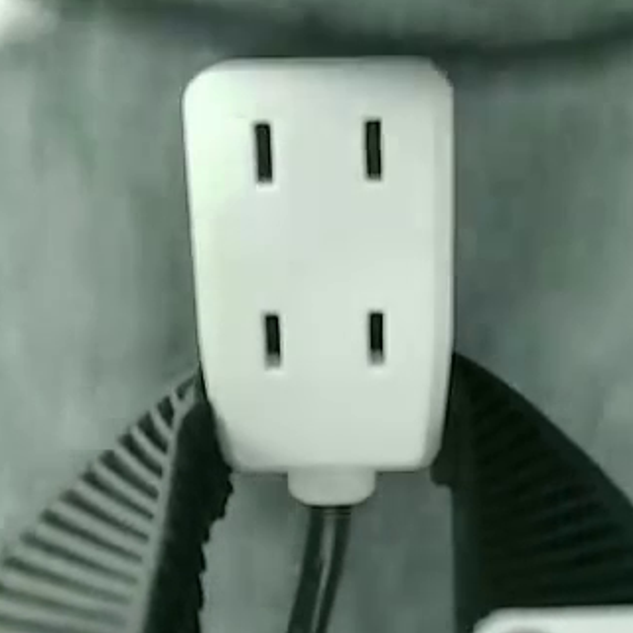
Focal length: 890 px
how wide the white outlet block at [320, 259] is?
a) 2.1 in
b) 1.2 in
b
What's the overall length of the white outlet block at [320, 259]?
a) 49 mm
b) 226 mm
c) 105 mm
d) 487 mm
a
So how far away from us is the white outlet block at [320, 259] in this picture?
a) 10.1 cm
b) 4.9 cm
a
